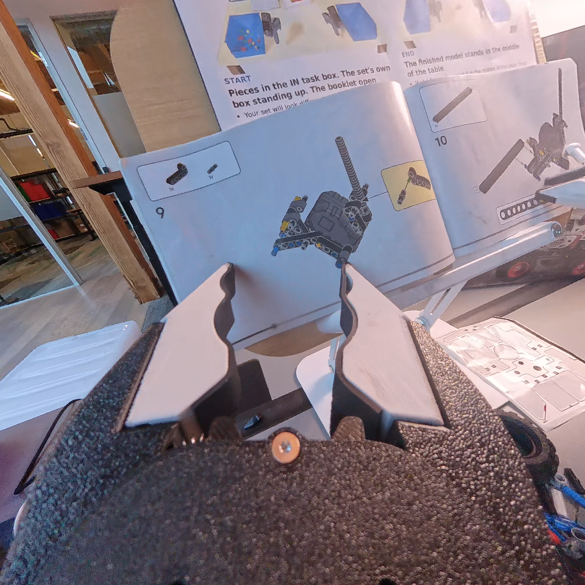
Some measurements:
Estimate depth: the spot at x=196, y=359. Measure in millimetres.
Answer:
77
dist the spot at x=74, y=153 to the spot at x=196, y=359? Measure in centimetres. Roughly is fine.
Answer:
240
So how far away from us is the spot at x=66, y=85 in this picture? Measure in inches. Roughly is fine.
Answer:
96
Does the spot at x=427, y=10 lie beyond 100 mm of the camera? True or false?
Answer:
true
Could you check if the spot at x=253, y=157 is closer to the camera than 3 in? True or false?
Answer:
false
